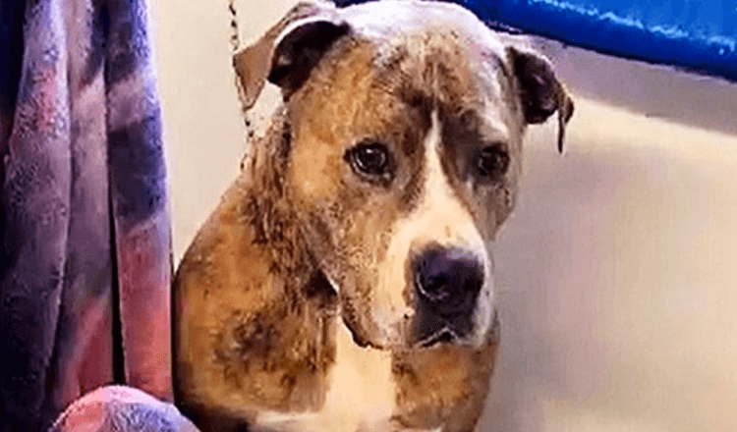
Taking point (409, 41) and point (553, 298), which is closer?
point (409, 41)

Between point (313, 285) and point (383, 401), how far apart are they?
124mm

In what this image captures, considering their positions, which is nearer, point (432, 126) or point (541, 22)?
point (432, 126)

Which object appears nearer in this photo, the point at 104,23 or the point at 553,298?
the point at 104,23

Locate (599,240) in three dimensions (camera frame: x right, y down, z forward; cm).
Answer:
(24, 2, 181)

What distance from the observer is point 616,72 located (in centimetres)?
174

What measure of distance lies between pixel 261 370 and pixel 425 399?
0.48ft

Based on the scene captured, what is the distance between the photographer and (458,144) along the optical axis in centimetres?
145

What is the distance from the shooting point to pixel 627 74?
174cm

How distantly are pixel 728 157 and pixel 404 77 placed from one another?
0.42m

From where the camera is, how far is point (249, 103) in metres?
1.47

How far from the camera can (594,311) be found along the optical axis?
6.01 feet

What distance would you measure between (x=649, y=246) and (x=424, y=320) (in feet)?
1.51

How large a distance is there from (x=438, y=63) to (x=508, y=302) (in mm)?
485

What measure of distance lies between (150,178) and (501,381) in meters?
0.57

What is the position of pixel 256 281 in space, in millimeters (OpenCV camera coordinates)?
(-99, 58, 1558)

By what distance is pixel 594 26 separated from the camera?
5.47 feet

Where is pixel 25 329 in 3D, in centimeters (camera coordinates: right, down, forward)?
(-28, 9, 144)

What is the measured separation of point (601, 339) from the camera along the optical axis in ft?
6.03

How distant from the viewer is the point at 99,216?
1.49 meters

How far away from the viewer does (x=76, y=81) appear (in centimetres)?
147
